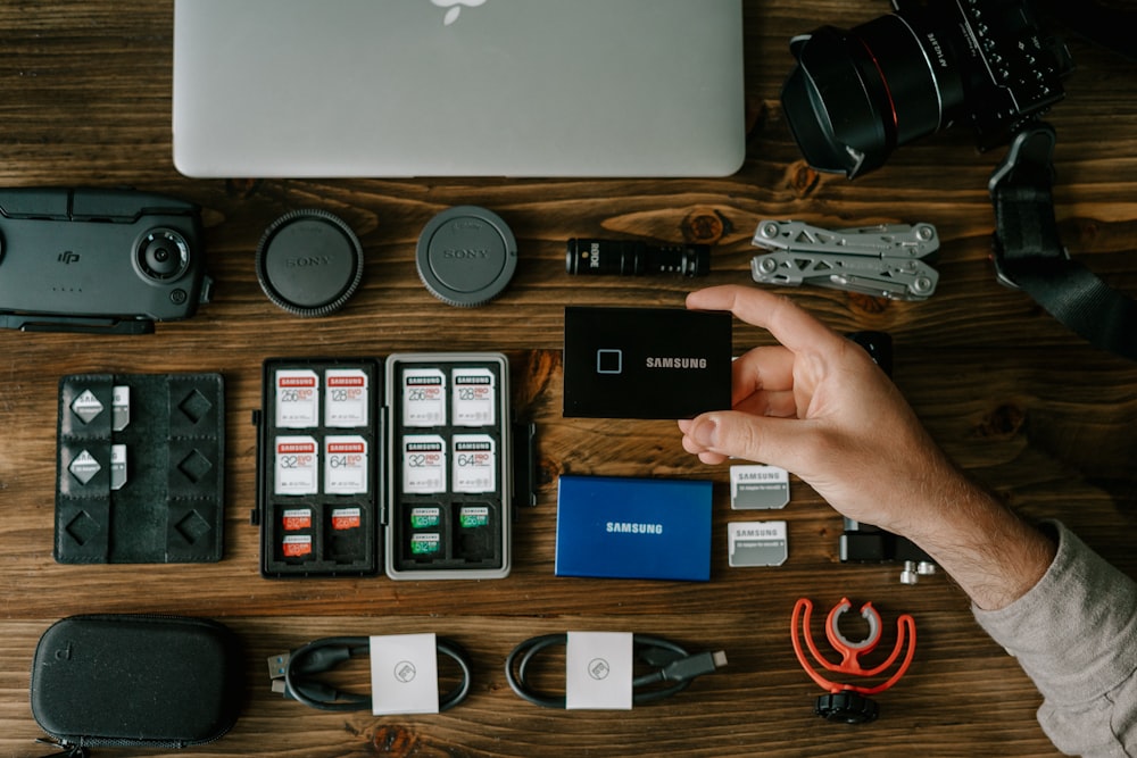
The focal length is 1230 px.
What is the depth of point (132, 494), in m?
0.67
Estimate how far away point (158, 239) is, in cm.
65.3
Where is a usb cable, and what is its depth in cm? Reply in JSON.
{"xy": [644, 652], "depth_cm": 67.3}
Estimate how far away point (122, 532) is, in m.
0.67
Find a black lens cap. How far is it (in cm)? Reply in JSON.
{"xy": [309, 263], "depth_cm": 66.6}
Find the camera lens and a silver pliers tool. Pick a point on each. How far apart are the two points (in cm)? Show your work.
Camera lens: at (871, 90), depth ≈ 63.4 cm
Silver pliers tool: at (848, 257), depth ≈ 67.8 cm
Difference in the image plane ≈ 8.2 cm
Depth difference = 67.8 − 63.4 = 4.4 cm
Total distance = √(difference in the image plane² + depth difference²) = √(8.2² + 4.4²) = 9.3 cm
